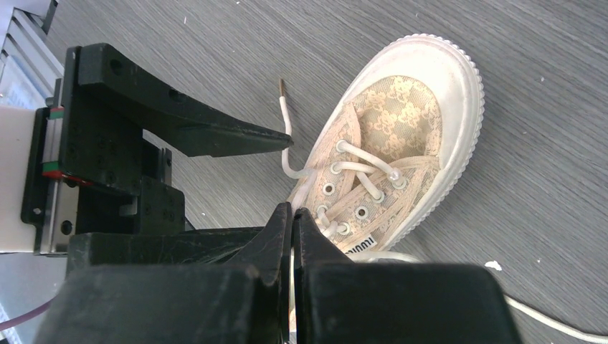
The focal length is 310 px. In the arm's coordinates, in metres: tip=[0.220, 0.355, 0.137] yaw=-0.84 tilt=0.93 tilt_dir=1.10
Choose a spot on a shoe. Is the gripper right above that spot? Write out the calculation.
Shoe: pixel (391, 153)
Going straight down, the gripper lands at: (336, 200)
Gap right in the image ~ 0.032 m
Gap up in the image ~ 0.032 m
Image right, in the arm's axes = (cos(yaw), sin(yaw)) = (cos(-0.84), sin(-0.84)) = (0.667, -0.745)
Image up, in the arm's axes = (-sin(yaw), cos(yaw)) = (0.745, 0.667)
Move = gap right * image right + gap up * image up = 0.032 * (0.667, -0.745) + 0.032 * (0.745, 0.667) = (0.045, -0.002) m
Target = tip + move = (0.220, 0.355) + (0.045, -0.002) = (0.265, 0.353) m
Length of the move = sqrt(0.045**2 + (-0.002)**2) = 0.045 m
Lined up (within 0.02 m)? 0.045 >= 0.02, so no
